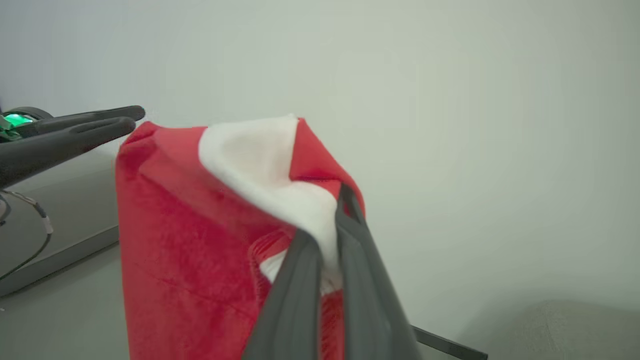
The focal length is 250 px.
**please estimate depth for the spot at (410, 131)
[A] 1228 millimeters
[B] 244 millimeters
[C] 717 millimeters
[D] 419 millimeters**
[D]

**depth of the spot at (362, 100)
[A] 222 millimeters
[B] 114 millimeters
[C] 433 millimeters**
[C]

**Estimate the true distance between the spot at (508, 267) and the spot at (410, 131).
[A] 1223 millimeters
[B] 297 millimeters
[C] 603 millimeters**
[B]

**Camera-to-spot at (581, 241) range?
[A] 653 millimeters
[B] 371 millimeters
[C] 211 millimeters
[D] 1146 millimeters**
[B]

**Compare the depth of the spot at (422, 23) and the spot at (508, 267); which is closer to the camera?
[A] the spot at (422, 23)
[B] the spot at (508, 267)**
[A]

**please estimate depth for the spot at (508, 215)
[A] 111 millimeters
[B] 260 millimeters
[C] 399 millimeters
[D] 170 millimeters**
[C]

**If I'm looking through this camera, how far away is the spot at (288, 34)?
[A] 445 millimeters
[B] 207 millimeters**
[A]

**Compute the norm of the vector from the spot at (362, 100) to the spot at (508, 215).
[A] 78 millimeters
[B] 308 millimeters
[C] 155 millimeters**
[B]

